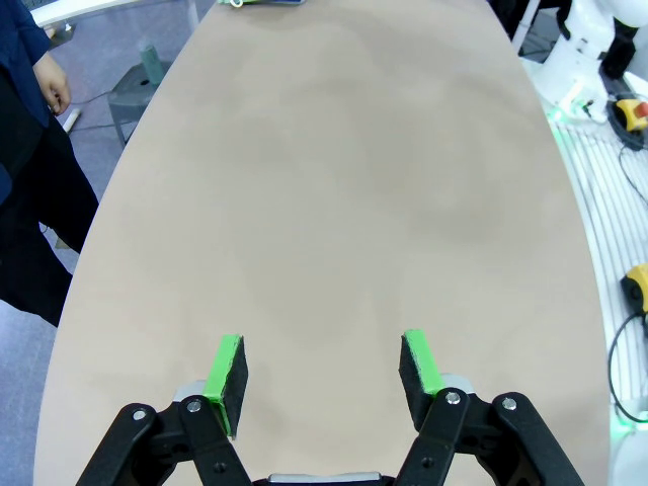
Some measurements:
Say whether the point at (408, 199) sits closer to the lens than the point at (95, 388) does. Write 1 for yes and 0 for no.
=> 0
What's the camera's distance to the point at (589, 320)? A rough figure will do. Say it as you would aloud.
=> thirty-three centimetres
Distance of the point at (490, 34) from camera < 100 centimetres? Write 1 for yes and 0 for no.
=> 1
